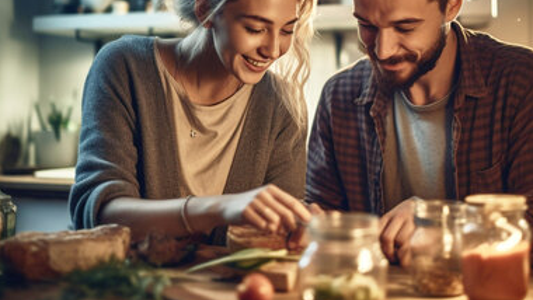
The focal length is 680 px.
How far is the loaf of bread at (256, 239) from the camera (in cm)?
140.9
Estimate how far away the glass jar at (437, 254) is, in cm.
117.8
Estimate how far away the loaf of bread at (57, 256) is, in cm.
123.2
